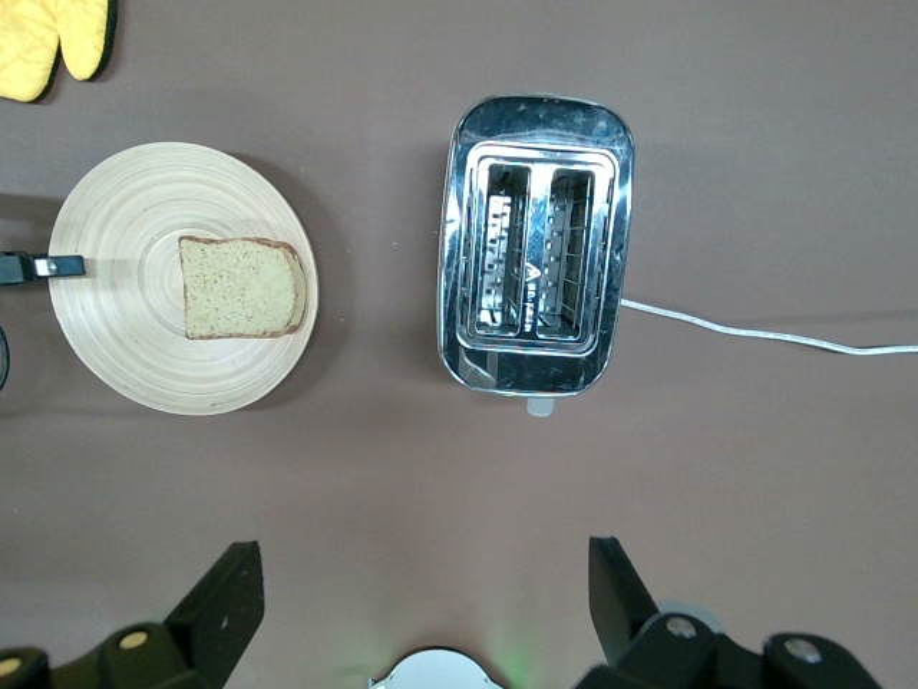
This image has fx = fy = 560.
What movement along the gripper's own three axes takes its tips to the toaster? A rough figure will do. Don't use digits. right by eight centimetres, up by eleven centimetres, forward by thirty-one centimetres
